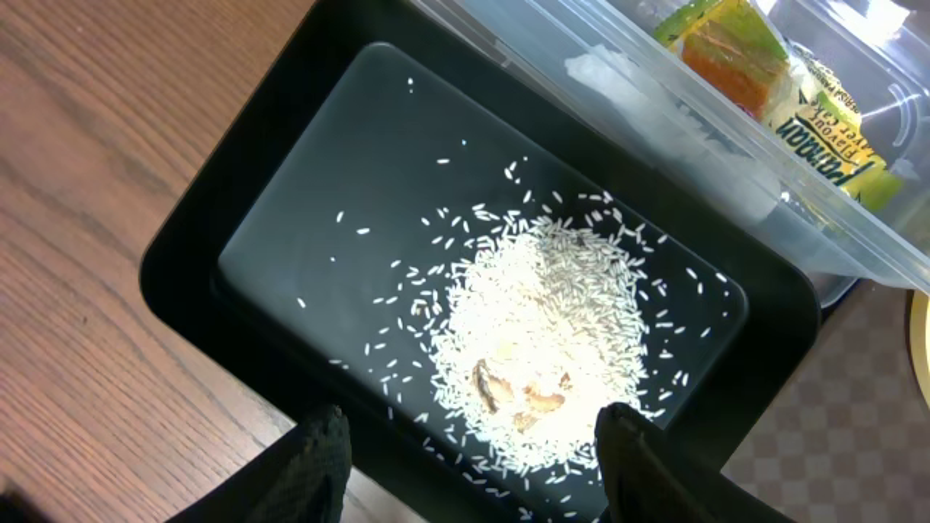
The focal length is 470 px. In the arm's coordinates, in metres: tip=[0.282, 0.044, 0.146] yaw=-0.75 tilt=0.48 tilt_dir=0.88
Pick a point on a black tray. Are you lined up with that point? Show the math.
Black tray: at (201, 304)
Going straight down, the gripper lands at: (475, 335)
Error right in the picture ≈ -0.147 m
Error up in the picture ≈ 0.014 m
Picture right, in the arm's axes = (cos(yaw), sin(yaw)) = (cos(-0.75), sin(-0.75)) = (0.732, -0.682)
Picture up, in the arm's axes = (-sin(yaw), cos(yaw)) = (0.682, 0.732)
Move = error right * picture right + error up * picture up = -0.147 * (0.732, -0.682) + 0.014 * (0.682, 0.732) = (-0.098, 0.111) m
Target = tip + move = (0.282, 0.044) + (-0.098, 0.111) = (0.184, 0.155) m
Distance to move = sqrt((-0.098)^2 + 0.111^2) = 0.148 m
Lined up (within 0.02 m)? 0.148 >= 0.02, so no
